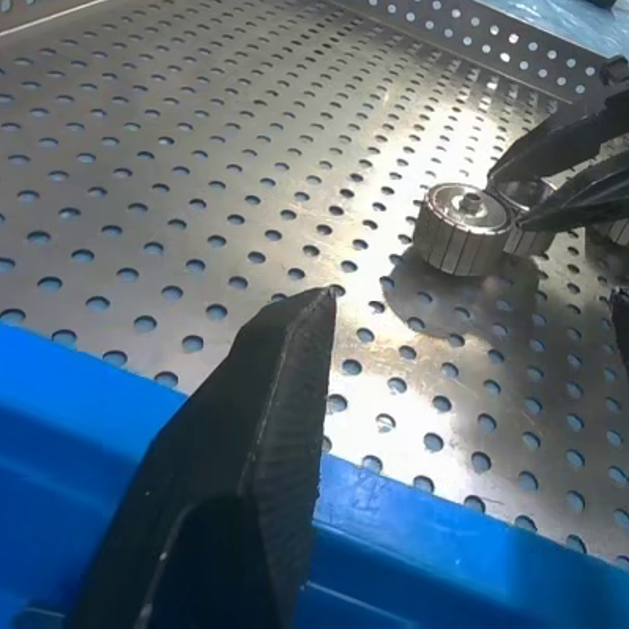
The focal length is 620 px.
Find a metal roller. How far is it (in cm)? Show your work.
Location: (462, 226)
Endpoints: (417, 215), (504, 244)
Span in pixels = sqrt((504 - 417)^2 + (244 - 215)^2) = 92 px
Physical span: about 3.5 cm
Depth = focal length * physical span / span in pixels = 620 * 3.5 / 92 = 23.6 cm
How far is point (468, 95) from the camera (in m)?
0.388
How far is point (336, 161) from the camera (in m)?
0.278
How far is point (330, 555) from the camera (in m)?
0.096
